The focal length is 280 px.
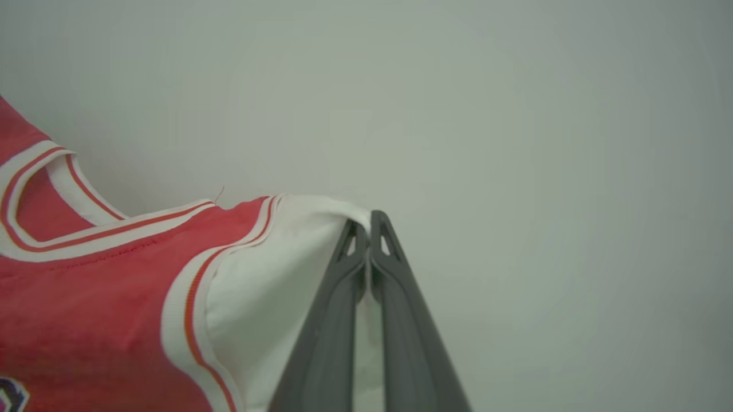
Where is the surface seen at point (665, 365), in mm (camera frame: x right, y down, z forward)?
(336, 184, 290)

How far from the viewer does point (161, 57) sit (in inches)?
11.28

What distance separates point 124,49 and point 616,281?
57.6cm

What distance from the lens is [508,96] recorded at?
0.267 m

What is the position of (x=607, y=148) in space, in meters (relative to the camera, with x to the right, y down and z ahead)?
(0.230, -0.051, 0.258)

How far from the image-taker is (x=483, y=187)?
282mm

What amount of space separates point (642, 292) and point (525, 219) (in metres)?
0.150

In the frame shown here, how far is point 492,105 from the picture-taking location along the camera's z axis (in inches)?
10.62

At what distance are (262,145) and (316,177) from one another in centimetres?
6.5

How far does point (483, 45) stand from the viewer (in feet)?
0.855

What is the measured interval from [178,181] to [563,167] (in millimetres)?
410

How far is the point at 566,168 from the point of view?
26.9 cm

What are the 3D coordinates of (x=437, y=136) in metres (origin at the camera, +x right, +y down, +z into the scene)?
(0.073, -0.066, 0.280)

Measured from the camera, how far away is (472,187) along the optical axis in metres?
0.282

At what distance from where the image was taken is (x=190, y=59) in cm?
28.5

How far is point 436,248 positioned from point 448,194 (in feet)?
0.188

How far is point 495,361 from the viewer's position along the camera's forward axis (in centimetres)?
31.4

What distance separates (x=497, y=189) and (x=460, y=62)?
0.427 feet
